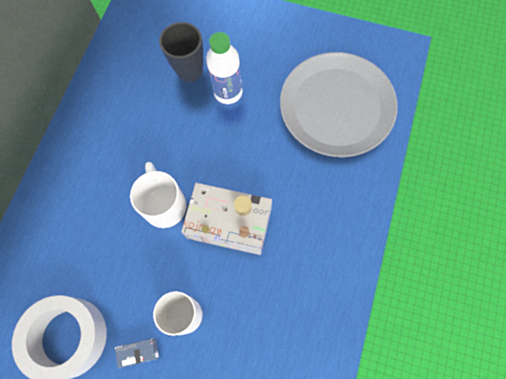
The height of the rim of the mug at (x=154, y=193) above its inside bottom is 3 inches.
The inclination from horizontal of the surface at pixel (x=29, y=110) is 90 deg.
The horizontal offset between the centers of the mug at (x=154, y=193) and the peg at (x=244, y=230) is 6 inches.
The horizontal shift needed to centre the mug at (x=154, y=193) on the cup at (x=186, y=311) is 7 inches.
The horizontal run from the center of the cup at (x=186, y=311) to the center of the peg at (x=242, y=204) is 7 inches.
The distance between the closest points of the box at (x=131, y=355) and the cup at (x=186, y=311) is 1 inch.
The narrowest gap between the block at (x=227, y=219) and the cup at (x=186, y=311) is 3 inches.
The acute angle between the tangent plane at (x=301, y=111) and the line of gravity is 90 deg.
